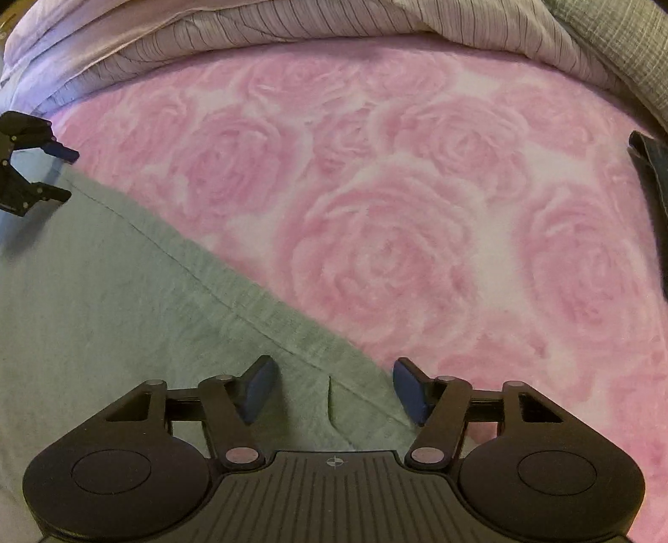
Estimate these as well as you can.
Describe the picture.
A black gripper with dark blue fingertips is over a pale green cloth lying on pink rose-patterned fabric, with striped fabric along the top and part of another black gripper at the left edge.
Given the surface at (69, 208) and the surface at (181, 343), return the one farther from the camera.
the surface at (69, 208)
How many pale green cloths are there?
There is one pale green cloth.
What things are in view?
A pink rose-patterned fabric, a pale green cloth, striped fabric, a dark item at the right edge, and black gripper parts are in view.
